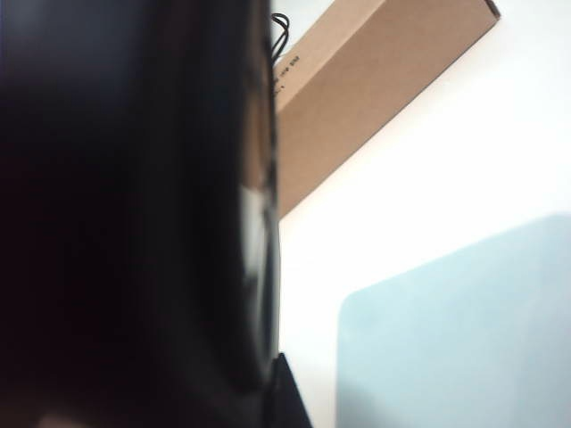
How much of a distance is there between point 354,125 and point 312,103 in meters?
0.04

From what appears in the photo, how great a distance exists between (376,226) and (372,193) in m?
0.03

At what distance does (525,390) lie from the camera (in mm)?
143

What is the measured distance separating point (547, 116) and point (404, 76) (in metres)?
0.10

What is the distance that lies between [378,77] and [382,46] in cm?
1.9

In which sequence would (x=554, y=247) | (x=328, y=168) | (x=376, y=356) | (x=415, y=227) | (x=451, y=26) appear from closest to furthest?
1. (x=554, y=247)
2. (x=376, y=356)
3. (x=415, y=227)
4. (x=451, y=26)
5. (x=328, y=168)

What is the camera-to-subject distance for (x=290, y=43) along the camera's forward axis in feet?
1.73

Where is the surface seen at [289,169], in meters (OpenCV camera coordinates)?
(-0.001, -0.031, 0.290)

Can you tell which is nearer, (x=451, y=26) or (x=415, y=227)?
(x=415, y=227)

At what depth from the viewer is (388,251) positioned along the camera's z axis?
0.22 metres

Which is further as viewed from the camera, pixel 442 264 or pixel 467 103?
pixel 467 103

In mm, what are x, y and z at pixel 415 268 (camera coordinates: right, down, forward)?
(62, 28, 203)

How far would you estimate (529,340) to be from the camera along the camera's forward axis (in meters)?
0.15

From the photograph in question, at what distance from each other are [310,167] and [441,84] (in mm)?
101

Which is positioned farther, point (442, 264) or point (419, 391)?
point (442, 264)

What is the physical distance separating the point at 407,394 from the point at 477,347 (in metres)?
0.04

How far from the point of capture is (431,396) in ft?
0.54

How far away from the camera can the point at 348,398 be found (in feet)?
0.63

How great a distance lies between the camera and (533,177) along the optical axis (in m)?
0.18

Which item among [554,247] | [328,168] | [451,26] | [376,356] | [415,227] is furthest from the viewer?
[328,168]

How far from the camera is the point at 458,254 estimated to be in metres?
0.19

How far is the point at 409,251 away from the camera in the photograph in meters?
0.21

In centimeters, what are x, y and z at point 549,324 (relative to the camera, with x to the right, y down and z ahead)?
(9.4, 4.1, 14.9)
